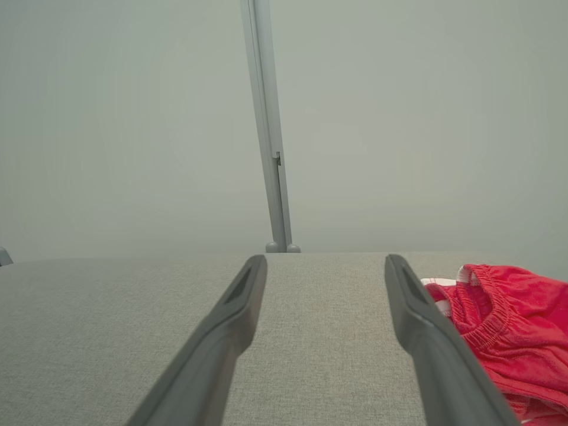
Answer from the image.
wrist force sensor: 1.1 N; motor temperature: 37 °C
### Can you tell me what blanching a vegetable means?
Boiling it briefly, then cooling it quickly

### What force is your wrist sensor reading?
1.1 N

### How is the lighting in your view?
It is soft and even, with no harsh shadows.

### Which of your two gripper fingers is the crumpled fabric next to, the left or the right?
Right

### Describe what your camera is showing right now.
Two grey gripper fingers reach over a plain grey surface, with a crumpled red piece of clothing at the right and a metal post standing against a pale background.

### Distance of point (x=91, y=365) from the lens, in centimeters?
32.3 centimeters

